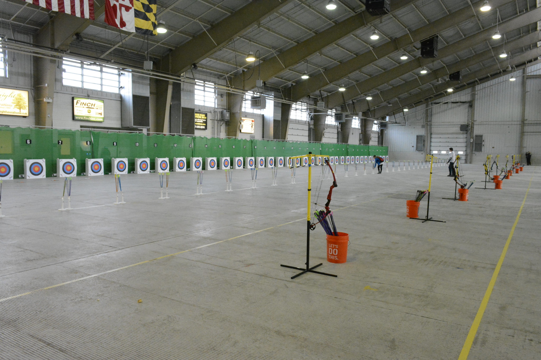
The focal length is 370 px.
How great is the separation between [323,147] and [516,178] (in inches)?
854

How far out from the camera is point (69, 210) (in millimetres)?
10680

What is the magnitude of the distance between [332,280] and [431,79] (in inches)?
1724

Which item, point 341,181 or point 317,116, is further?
point 317,116

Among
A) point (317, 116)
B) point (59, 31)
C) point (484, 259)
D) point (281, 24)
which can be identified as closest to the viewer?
point (484, 259)

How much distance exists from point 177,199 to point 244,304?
9.53 m

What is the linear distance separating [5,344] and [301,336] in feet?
9.15

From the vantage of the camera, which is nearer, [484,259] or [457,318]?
[457,318]

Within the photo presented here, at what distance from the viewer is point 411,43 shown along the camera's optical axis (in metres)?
28.3

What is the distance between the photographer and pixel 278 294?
15.4 ft

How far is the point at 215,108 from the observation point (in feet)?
112

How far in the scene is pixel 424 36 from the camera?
27531mm

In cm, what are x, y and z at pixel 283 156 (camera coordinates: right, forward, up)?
(141, 3872, 252)

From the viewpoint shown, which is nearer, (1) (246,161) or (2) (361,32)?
(2) (361,32)

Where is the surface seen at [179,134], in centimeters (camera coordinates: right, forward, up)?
(-716, 2866, 360)

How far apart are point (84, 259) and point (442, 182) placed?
2137 cm

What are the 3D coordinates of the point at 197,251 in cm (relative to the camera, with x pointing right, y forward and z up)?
(-133, 667, -131)

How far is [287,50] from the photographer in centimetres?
2884

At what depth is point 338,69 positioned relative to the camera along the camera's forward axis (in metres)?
34.0

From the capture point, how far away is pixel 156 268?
5.71 metres

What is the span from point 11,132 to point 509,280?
2259 cm

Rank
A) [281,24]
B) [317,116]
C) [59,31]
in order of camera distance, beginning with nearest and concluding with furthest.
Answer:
[59,31] < [281,24] < [317,116]

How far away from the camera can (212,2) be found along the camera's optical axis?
20.9m
